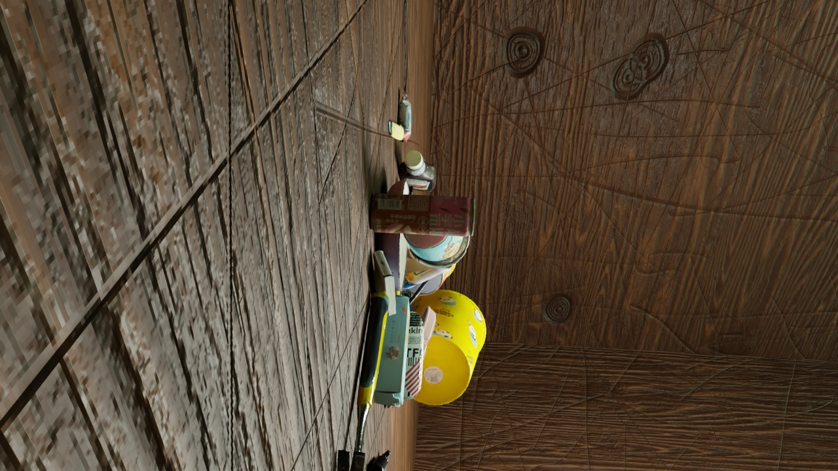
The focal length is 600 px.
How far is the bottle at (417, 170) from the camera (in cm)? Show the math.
Edges: (414, 150), (414, 190)
Real size ≈ 8.6 cm
Apparent size = 190 - 150 = 40 px
Distance from the camera = focal length × real size / apparent size = 600 × 8.6 / 40 = 129.0 cm
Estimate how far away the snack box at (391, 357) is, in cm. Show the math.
Edges: (398, 294), (387, 406)
Real size ≈ 19.0 cm
Apparent size = √((398 - 387)² + (406 - 294)²) = 113 px
Distance from the camera = focal length × real size / apparent size = 600 × 19.0 / 113 = 100.9 cm
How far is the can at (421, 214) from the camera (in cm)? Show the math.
Edges: (369, 211), (474, 218)
Real size ≈ 15.2 cm
Apparent size = √((474 - 369)² + (218 - 211)²) = 105 px
Distance from the camera = focal length × real size / apparent size = 600 × 15.2 / 105 = 86.9 cm
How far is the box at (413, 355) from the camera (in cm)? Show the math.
Edges: (419, 314), (411, 399)
Real size ≈ 15.9 cm
Apparent size = √((419 - 411)² + (399 - 314)²) = 85 px
Distance from the camera = focal length × real size / apparent size = 600 × 15.9 / 85 = 112.2 cm
